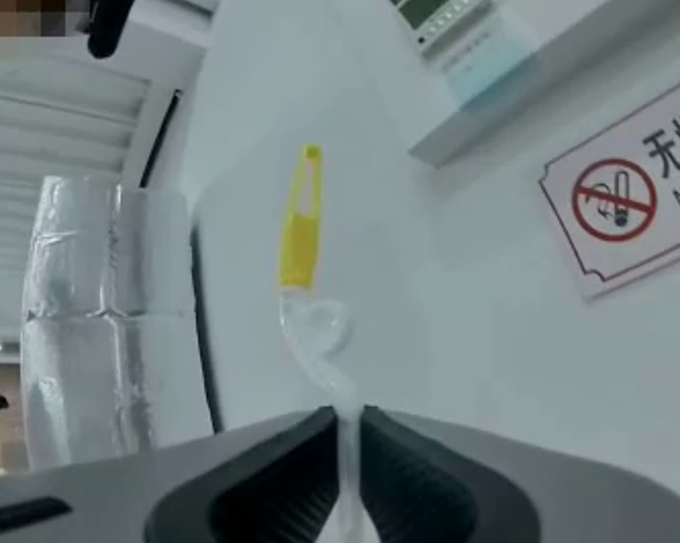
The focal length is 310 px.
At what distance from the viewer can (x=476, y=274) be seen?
26.9cm

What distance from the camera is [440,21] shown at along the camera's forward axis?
0.235 m

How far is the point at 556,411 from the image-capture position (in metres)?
0.206

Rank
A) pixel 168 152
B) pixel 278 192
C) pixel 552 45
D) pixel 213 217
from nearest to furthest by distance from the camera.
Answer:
pixel 552 45 < pixel 278 192 < pixel 213 217 < pixel 168 152

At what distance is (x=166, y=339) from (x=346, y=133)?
54.4cm

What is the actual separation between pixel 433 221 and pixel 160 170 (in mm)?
1443

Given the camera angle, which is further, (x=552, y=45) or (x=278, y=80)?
(x=278, y=80)

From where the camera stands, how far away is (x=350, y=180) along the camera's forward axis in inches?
15.44

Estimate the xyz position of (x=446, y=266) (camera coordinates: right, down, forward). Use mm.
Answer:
(104, -5, 292)

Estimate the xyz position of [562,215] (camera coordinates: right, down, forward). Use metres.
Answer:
(0.181, -0.045, 0.215)

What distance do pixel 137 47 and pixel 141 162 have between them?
811 mm

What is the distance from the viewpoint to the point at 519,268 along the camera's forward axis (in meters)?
0.241

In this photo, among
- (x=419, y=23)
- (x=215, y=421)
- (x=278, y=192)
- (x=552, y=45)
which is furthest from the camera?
(x=215, y=421)

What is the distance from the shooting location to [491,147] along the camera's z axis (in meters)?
0.263

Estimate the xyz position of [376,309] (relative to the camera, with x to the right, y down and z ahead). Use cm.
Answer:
(4.2, 4.3, 34.9)

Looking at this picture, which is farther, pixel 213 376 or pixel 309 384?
pixel 213 376

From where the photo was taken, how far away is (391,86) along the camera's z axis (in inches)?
11.51

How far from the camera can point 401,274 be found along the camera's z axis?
1.079 ft

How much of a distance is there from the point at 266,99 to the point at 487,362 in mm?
621

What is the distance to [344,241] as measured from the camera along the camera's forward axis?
0.393 metres

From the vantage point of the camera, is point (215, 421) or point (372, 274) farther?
point (215, 421)

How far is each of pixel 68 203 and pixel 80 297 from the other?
23.0 cm

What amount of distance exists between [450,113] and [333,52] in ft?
1.023
